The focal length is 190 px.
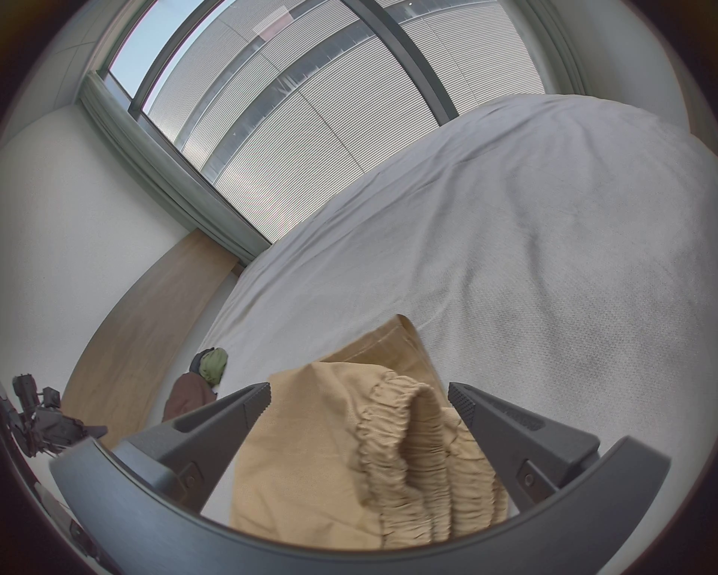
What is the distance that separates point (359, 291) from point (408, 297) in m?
0.085

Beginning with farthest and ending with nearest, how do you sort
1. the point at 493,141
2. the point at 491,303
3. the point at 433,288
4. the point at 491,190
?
1. the point at 493,141
2. the point at 491,190
3. the point at 433,288
4. the point at 491,303

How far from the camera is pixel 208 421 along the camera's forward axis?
0.147 feet

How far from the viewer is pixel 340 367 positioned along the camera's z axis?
0.487 feet

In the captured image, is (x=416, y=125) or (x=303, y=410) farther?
(x=416, y=125)

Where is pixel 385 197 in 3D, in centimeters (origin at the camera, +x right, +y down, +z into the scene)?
(6.9, -22.8, 46.4)

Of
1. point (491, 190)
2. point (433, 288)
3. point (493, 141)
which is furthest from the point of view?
point (493, 141)

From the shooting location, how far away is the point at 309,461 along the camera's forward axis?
122 mm

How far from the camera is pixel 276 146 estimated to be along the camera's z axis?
0.926m

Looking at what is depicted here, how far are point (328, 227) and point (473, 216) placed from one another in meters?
0.462

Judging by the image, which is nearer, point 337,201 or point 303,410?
point 303,410

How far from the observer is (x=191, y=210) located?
96.7cm

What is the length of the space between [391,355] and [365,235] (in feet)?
0.902

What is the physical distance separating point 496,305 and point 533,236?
90mm

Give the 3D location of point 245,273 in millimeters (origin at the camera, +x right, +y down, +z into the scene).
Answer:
(-726, -91, 1139)

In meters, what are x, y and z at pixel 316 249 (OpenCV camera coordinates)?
(-0.115, -0.104, 0.518)

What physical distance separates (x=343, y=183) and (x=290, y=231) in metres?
0.428

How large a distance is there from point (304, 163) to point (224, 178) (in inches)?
21.79

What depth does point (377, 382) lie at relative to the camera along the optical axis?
4.39 inches

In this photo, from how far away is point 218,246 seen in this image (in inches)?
46.52

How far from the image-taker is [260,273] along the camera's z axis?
807mm

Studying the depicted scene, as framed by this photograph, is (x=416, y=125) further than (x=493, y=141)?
Yes

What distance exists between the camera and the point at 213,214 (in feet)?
3.328
